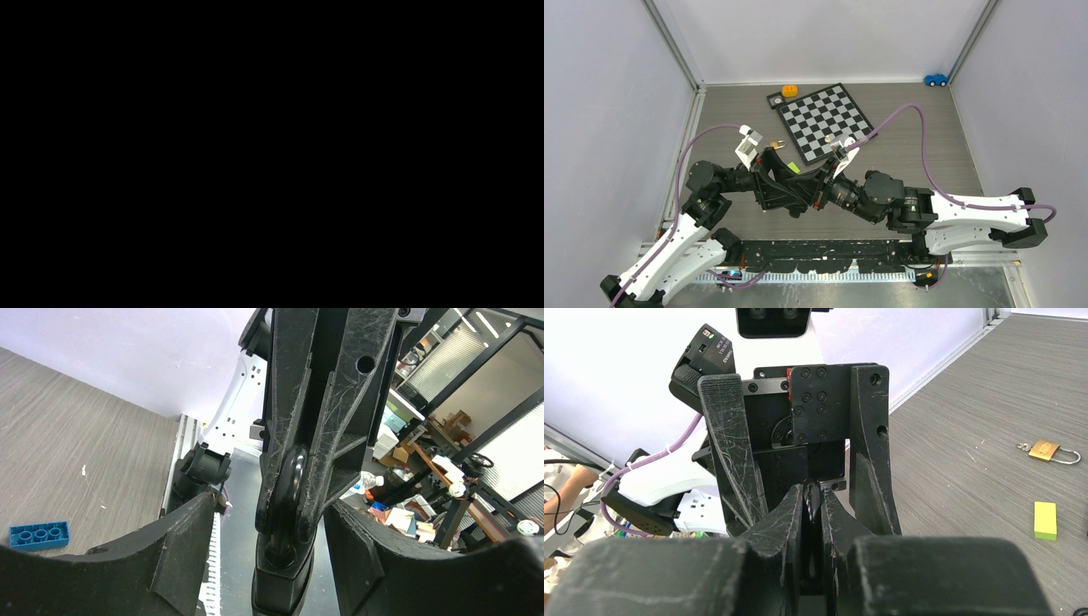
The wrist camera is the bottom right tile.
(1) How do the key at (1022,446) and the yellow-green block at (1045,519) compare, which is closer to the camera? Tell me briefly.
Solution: Closer: the yellow-green block
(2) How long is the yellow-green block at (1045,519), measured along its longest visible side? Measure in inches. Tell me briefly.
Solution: Around 2.2 inches long.
